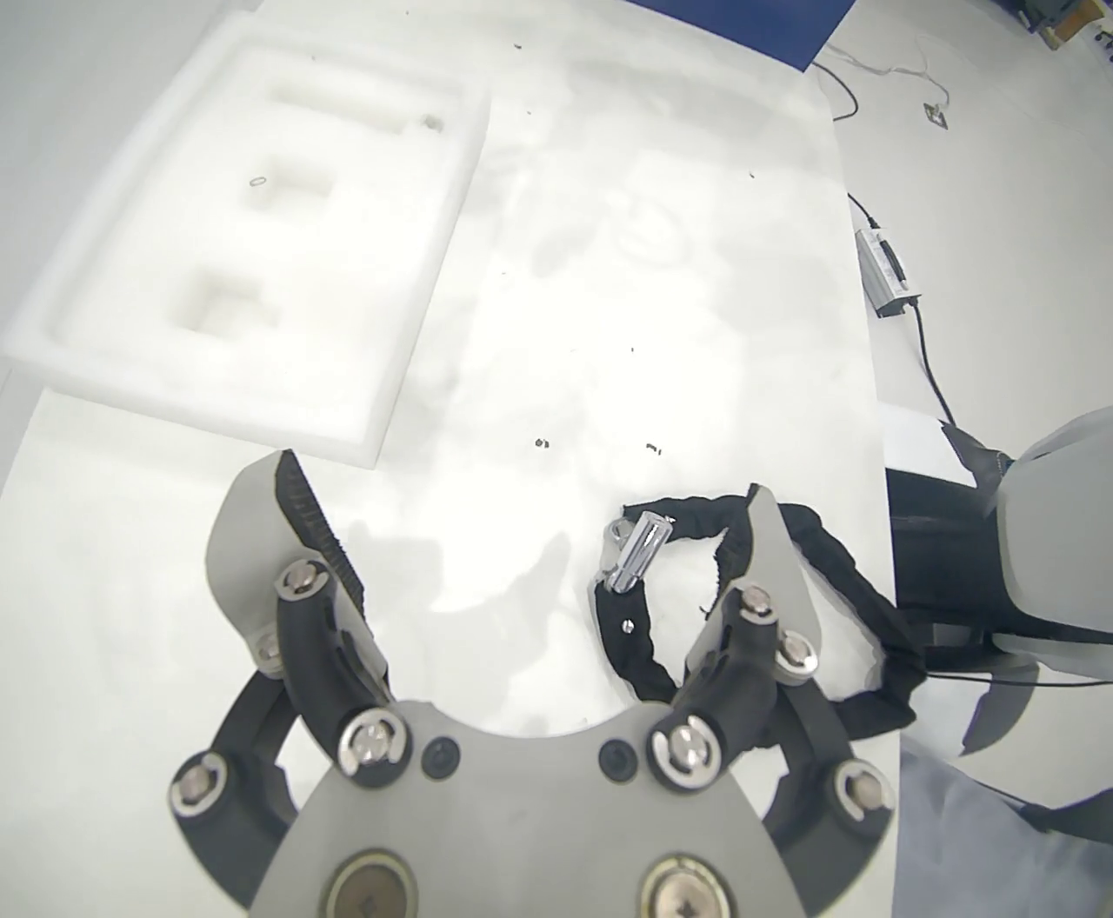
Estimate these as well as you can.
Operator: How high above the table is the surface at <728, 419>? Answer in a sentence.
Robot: Its height is 0.0 centimetres.
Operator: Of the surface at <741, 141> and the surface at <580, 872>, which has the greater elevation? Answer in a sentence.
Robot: The surface at <580, 872> is higher.
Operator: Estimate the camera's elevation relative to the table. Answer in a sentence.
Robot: The camera is at 26.1 centimetres.
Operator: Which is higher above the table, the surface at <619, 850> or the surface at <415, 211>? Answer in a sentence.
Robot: The surface at <619, 850> is higher.
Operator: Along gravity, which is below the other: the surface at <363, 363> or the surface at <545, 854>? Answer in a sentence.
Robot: The surface at <363, 363> is lower.
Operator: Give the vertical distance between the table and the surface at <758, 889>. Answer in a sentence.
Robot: Its height is 20.9 centimetres.
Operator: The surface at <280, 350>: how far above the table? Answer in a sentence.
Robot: Its height is 3.5 centimetres.
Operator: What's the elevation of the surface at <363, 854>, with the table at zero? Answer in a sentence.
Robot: It's 19.7 centimetres up.
